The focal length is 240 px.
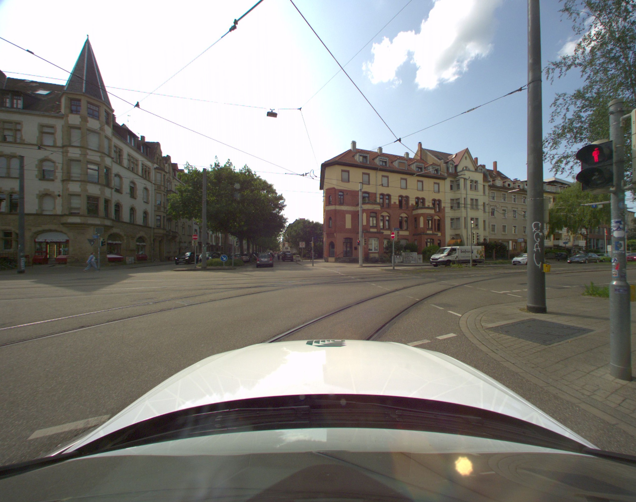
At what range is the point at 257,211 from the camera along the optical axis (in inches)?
1288

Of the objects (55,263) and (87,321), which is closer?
(87,321)

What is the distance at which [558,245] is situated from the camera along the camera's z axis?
55.4 metres

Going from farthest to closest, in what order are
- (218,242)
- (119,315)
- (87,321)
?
(218,242)
(119,315)
(87,321)

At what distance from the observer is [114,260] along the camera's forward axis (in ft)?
95.3

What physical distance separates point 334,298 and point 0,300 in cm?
1099

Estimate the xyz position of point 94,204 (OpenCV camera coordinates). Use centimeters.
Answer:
(-2486, -488, 2598)

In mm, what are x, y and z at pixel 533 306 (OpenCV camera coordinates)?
(5217, 1393, 5887)

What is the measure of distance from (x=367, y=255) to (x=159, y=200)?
34.5 metres

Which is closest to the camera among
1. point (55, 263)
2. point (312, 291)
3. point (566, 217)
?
point (312, 291)

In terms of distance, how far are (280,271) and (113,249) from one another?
29.3 m

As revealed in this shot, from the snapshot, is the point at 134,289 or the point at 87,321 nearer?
the point at 87,321

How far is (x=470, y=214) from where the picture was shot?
41999mm

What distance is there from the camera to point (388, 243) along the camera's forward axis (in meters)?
36.0

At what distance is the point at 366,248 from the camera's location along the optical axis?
34071mm

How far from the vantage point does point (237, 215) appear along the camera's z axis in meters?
31.7

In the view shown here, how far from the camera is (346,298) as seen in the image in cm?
761

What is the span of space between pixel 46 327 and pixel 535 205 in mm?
11321

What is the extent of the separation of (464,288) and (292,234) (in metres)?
50.3

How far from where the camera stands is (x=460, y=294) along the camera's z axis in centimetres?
850

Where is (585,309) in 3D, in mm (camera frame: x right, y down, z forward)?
(6571, 1480, 5943)

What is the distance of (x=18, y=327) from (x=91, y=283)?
8.98 meters

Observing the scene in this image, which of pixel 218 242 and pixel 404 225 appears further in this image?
pixel 218 242
